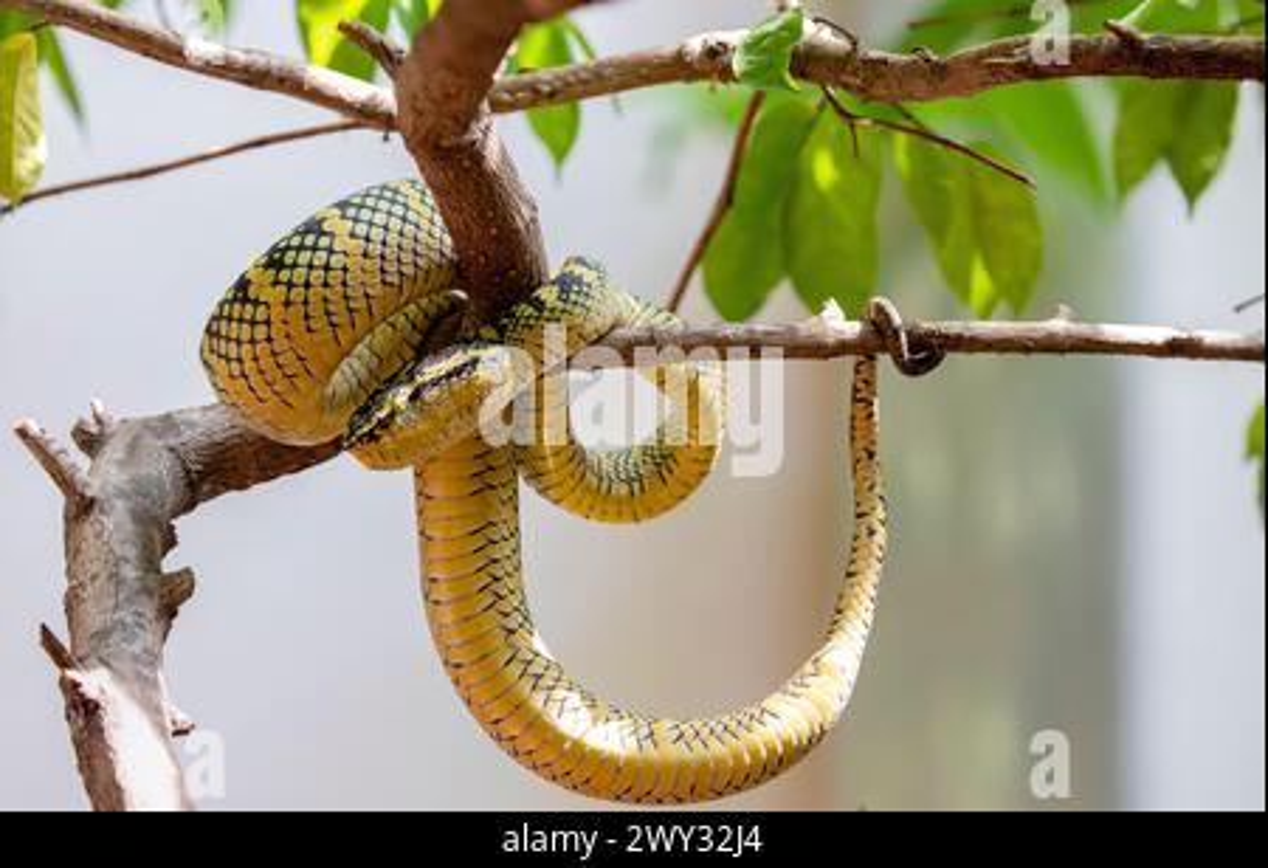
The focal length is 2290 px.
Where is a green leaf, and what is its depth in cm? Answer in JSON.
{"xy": [759, 212], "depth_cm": 89.1}
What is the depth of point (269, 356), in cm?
68.4
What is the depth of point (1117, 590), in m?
1.184
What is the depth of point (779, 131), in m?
0.866
